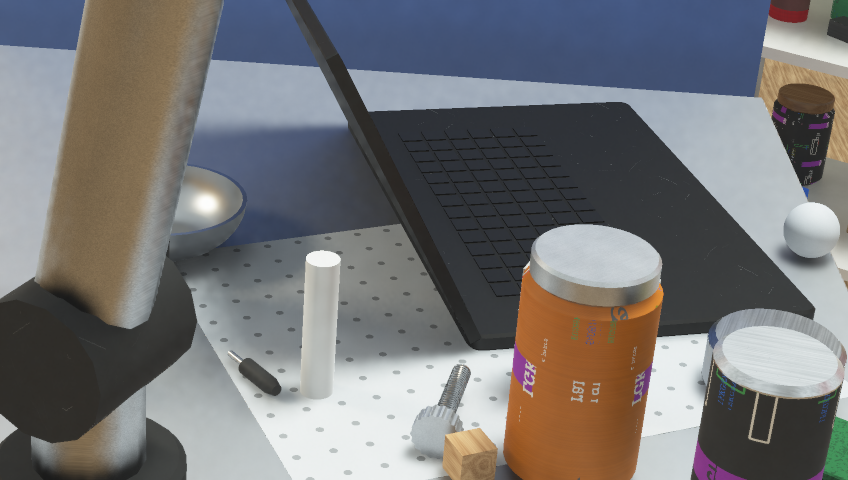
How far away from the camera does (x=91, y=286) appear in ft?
2.64

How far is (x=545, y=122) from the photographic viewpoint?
1384mm

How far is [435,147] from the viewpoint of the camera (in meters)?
1.32

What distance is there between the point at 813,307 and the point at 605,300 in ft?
0.99

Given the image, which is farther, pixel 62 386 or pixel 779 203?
pixel 779 203

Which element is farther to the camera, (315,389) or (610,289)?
(315,389)

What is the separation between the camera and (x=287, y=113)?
4.572ft

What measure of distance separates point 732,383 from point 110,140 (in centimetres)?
32.5

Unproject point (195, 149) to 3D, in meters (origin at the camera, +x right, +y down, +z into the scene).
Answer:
(-0.176, -0.070, 1.319)

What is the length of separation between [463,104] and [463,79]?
56mm

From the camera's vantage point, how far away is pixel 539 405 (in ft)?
3.03

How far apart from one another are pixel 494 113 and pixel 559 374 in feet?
1.69

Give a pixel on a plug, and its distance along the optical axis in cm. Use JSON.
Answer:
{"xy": [257, 374], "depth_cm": 101.9}

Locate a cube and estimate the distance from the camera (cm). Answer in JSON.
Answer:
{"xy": [469, 455], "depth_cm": 93.9}

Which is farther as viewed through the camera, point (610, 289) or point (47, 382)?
point (610, 289)

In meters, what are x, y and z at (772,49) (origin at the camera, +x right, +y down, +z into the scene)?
(0.410, -0.224, 2.007)

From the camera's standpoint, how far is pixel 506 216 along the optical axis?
1.22 m

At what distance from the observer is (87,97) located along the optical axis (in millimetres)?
758

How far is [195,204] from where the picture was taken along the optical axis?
47.49 inches
